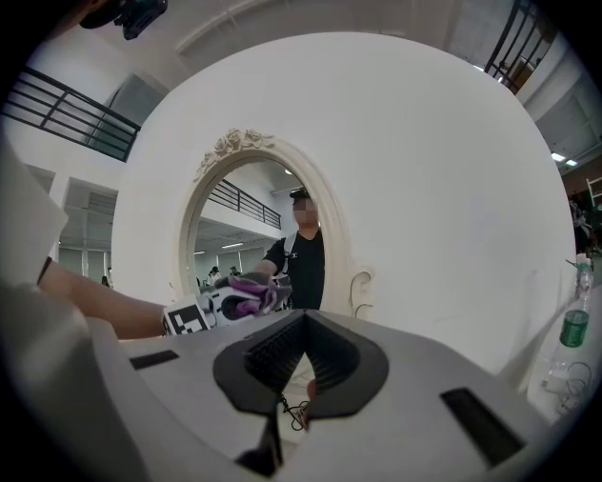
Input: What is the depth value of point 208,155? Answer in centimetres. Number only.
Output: 37.0
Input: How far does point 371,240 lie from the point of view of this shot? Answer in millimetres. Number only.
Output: 248
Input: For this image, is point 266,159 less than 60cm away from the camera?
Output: Yep.
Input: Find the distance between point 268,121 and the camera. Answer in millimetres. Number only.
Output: 335
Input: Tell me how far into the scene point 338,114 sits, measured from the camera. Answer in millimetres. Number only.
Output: 285
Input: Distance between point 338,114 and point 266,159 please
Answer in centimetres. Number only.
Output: 22.1
